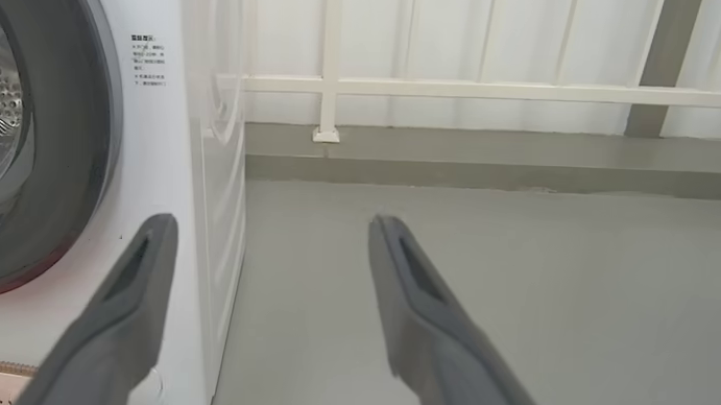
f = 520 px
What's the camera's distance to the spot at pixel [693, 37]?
1.49 m
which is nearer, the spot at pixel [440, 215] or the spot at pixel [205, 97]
the spot at pixel [205, 97]
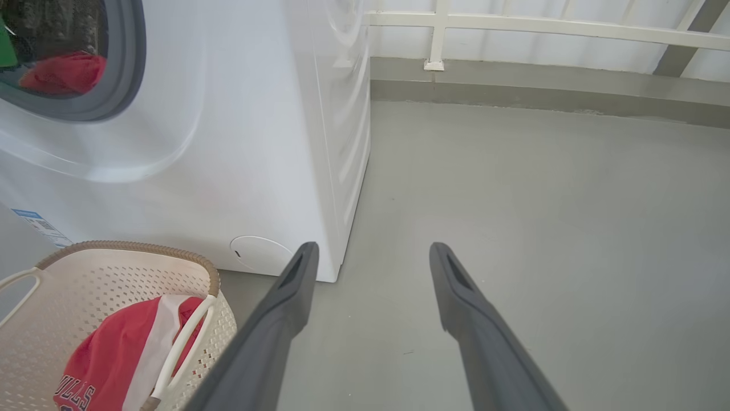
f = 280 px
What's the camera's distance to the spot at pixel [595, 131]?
0.85 m
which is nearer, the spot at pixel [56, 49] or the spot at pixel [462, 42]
the spot at pixel [56, 49]
